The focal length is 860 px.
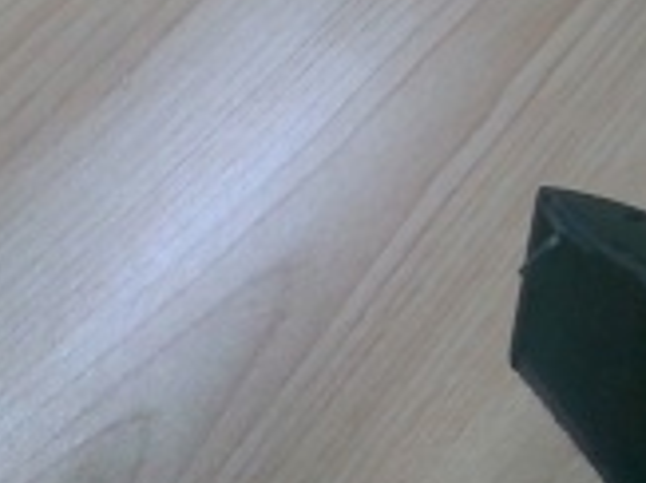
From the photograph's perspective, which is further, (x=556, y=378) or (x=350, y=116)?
(x=350, y=116)

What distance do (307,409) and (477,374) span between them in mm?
33

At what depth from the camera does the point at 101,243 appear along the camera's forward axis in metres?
0.17

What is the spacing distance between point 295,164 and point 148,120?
0.03 metres

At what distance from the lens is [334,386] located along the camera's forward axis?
16.2 centimetres

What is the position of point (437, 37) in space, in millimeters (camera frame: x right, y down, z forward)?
(25, -46, 201)

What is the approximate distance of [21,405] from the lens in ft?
0.49

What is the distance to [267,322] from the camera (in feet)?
0.54

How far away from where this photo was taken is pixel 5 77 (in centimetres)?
17.9

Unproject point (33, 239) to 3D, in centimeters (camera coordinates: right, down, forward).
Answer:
(-5.7, 0.0, 16.4)

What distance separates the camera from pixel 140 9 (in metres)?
0.19

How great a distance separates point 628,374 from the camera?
0.09 meters

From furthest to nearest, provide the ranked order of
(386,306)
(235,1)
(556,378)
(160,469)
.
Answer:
1. (235,1)
2. (386,306)
3. (160,469)
4. (556,378)

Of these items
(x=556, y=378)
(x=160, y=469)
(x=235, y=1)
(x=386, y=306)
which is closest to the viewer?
(x=556, y=378)

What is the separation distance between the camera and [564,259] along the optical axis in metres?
0.10

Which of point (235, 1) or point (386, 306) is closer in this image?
point (386, 306)

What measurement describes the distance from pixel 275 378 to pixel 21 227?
0.06 m

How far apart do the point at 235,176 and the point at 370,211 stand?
28 millimetres

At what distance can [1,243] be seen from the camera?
16.3 centimetres

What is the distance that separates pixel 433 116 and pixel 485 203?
0.02 metres

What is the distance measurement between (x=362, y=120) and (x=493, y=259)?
1.56 inches

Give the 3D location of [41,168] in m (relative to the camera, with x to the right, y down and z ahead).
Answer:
(-0.058, -0.015, 0.171)

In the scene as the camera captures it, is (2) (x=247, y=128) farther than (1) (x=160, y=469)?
Yes
